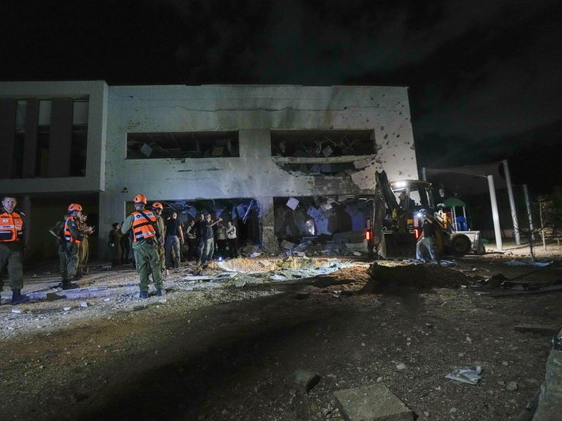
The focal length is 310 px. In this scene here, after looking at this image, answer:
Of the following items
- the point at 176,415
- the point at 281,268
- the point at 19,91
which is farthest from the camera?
the point at 19,91

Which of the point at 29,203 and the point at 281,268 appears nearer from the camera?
the point at 281,268

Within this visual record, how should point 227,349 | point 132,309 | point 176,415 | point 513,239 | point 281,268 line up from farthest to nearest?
point 513,239, point 281,268, point 132,309, point 227,349, point 176,415

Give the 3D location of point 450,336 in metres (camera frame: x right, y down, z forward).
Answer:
(1.67, 1.24, 3.12)

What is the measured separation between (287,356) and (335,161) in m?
13.4

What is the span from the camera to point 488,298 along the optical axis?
4.57 meters

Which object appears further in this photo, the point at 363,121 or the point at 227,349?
the point at 363,121

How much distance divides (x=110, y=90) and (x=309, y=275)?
13.0 metres

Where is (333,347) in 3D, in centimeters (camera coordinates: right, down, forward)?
(48, 128, 292)

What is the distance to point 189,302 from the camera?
514cm

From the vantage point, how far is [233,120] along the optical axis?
578 inches

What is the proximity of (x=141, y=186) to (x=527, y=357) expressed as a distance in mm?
14146

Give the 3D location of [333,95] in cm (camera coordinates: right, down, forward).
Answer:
(255, -569, 1538)

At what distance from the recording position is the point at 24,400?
222cm

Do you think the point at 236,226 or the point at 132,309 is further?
the point at 236,226

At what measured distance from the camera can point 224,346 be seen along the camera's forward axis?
3046 mm

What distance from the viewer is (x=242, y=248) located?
1422cm

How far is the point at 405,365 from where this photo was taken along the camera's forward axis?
257 cm

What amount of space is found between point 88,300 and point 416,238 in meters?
8.34

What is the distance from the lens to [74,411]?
6.80 ft

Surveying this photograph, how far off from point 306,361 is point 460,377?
45.2 inches

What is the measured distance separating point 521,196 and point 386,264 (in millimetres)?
17270

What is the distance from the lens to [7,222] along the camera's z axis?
5.29 meters
